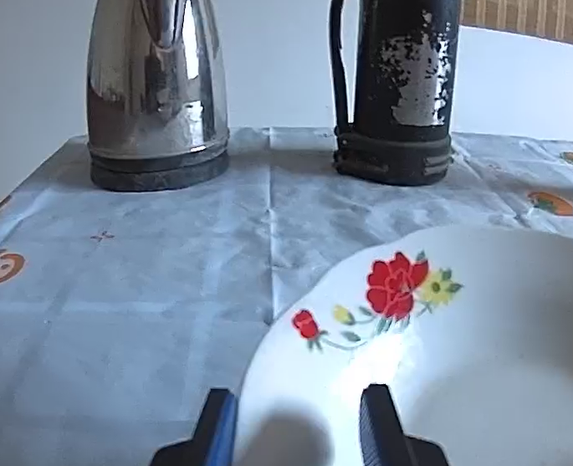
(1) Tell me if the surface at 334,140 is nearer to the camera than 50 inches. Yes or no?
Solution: yes
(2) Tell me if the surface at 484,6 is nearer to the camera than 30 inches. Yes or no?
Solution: no
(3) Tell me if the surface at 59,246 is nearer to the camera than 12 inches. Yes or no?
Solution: no
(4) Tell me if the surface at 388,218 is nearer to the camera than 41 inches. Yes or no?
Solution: yes
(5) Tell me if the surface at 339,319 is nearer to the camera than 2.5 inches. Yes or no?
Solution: no
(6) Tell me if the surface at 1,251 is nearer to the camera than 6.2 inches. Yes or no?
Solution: no
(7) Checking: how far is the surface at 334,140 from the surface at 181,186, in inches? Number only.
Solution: 9.6
